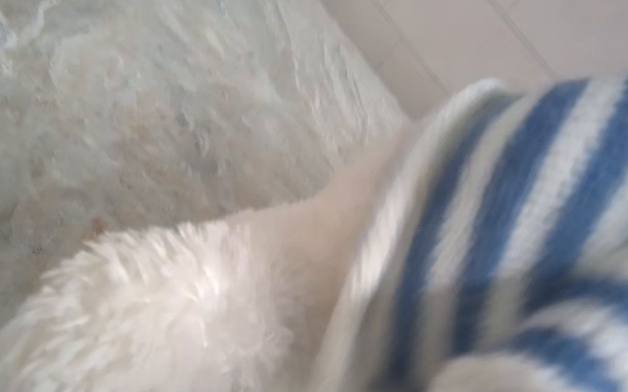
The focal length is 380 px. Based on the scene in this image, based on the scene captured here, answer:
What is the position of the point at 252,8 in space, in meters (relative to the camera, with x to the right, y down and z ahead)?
(-0.093, -0.248, 0.593)

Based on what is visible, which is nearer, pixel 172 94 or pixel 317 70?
pixel 172 94

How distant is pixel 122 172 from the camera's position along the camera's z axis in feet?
1.075

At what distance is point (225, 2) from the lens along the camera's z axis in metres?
0.562

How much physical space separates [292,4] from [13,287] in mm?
575

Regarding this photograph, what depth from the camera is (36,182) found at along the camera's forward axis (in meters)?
0.282

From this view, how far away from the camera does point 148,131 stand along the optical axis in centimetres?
36.8

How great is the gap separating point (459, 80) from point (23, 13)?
24.12 inches

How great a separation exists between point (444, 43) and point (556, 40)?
0.156m

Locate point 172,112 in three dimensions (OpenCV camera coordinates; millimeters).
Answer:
(-148, -78, 399)

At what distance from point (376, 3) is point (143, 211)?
0.589m

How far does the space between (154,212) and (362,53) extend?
0.568 metres

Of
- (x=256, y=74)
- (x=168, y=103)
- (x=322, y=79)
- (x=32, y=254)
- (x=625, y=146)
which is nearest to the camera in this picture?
(x=625, y=146)

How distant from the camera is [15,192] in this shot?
0.883ft

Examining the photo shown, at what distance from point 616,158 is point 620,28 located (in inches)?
24.58

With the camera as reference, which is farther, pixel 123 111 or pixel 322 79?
pixel 322 79

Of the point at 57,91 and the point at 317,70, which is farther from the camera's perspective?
the point at 317,70

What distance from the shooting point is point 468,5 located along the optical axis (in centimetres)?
66.6

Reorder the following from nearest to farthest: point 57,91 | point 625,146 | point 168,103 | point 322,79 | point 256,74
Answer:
1. point 625,146
2. point 57,91
3. point 168,103
4. point 256,74
5. point 322,79

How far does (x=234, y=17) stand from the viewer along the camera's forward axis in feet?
1.821

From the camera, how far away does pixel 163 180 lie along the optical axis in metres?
0.347

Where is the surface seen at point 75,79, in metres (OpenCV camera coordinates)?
(-0.221, -0.098, 0.353)

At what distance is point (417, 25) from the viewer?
714 mm
